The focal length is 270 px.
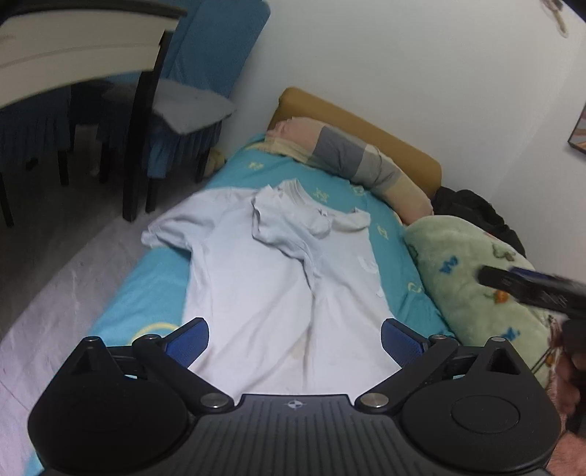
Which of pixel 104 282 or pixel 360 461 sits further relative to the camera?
pixel 104 282

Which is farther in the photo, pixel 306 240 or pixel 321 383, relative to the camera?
pixel 306 240

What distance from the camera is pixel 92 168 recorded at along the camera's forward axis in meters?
1.01

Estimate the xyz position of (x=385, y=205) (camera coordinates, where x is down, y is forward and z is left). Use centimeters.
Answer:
(-17.1, 90.3, -30.0)

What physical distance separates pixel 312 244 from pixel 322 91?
3.125ft

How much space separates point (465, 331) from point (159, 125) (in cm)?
108.2

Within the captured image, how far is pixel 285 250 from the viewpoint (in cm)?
48.3

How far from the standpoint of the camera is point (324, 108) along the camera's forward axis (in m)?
1.06

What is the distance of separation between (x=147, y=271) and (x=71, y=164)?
1.19m

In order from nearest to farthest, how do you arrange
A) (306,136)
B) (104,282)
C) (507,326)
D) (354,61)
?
1. (507,326)
2. (104,282)
3. (306,136)
4. (354,61)

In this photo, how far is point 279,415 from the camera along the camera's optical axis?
0.06 metres

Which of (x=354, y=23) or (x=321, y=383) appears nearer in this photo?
(x=321, y=383)

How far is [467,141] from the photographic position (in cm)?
106.9

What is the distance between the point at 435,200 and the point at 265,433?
4.160 ft

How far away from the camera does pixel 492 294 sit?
0.51m

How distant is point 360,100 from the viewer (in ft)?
3.62

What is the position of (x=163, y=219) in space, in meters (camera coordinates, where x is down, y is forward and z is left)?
(-0.066, 0.456, 0.245)

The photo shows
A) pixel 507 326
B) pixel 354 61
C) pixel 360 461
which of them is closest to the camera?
pixel 360 461

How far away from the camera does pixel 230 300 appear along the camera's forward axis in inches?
14.22

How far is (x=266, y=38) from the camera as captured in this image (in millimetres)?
1006

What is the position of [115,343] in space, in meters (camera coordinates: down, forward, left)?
(0.103, 0.258, 0.214)

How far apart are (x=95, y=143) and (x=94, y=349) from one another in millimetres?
1671

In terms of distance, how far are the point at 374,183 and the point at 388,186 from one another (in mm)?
49
